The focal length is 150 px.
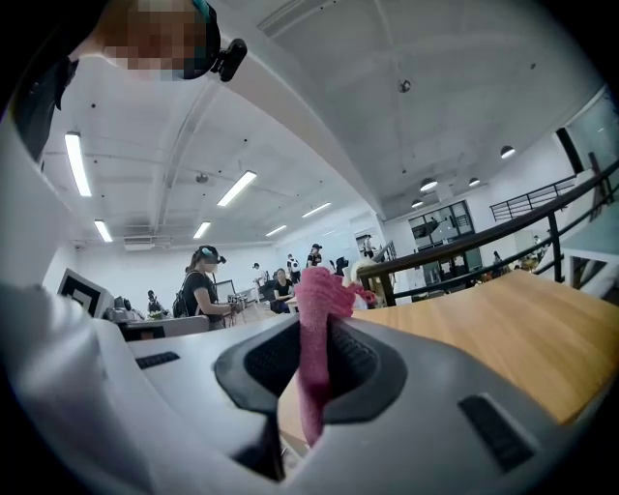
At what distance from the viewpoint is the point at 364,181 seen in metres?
2.196

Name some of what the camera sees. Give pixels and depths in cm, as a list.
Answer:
- cloth (315, 325): 9.2 cm

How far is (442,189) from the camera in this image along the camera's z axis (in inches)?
166.72

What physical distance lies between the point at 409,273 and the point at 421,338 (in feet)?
20.129

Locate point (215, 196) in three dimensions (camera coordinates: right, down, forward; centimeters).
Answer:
(-276.4, -130.3, 353.5)

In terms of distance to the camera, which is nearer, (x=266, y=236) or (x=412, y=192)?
(x=412, y=192)

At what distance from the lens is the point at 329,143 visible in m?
1.213

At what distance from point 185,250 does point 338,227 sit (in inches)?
227.70

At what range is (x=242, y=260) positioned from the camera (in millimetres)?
5395

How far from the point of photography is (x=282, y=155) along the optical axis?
117.00 inches

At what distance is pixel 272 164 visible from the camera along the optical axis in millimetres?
3181

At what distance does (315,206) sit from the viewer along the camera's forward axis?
5.564m

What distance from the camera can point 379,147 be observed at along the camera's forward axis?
2.913 m

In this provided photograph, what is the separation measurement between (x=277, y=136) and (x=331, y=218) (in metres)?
3.736

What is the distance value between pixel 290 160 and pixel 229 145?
142.6cm

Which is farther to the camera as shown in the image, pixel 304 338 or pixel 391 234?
pixel 391 234

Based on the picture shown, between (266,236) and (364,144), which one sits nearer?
(364,144)

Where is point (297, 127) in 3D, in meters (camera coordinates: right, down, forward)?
(-0.124, -0.884, 0.933)
